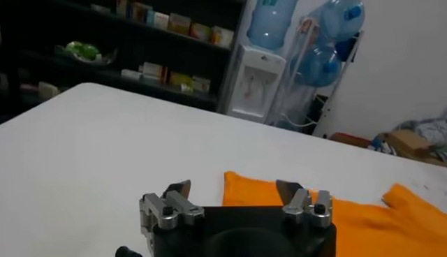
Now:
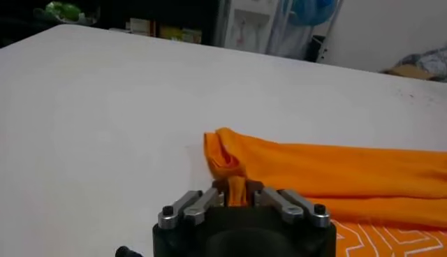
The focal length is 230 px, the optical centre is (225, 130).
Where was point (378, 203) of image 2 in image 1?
out of view
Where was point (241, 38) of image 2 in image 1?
[248, 92]
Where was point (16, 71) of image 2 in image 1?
[30, 145]
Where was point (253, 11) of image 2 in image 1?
[262, 69]
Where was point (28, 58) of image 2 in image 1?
[45, 126]
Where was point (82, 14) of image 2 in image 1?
[99, 55]
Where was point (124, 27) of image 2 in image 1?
[137, 69]
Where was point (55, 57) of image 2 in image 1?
[72, 126]
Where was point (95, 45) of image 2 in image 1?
[113, 110]
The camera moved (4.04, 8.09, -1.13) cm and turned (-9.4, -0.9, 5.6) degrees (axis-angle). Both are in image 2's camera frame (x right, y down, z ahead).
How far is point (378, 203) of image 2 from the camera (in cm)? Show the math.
Same point in image 1: out of view, so can't triangulate
Depth by eye ~ 25.2 cm
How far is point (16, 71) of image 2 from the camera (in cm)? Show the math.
Same point in image 1: (30, 145)
Lens distortion: small
Corrected for the turn = (30, 145) rotated by (9.4, 0.9, -5.6) degrees = (37, 126)
Disparity in y = 126 - 71 = 55 px
Pixels from centre = 126 - 130 = -4 px
Depth = (focal length * move down - pixels from centre * move ahead) / disparity = (230 * 8.09 - (-4) * (-1.13)) / 55 = (1860.7 - 4.52) / 55 = 1856.18 / 55 = 33.7 cm
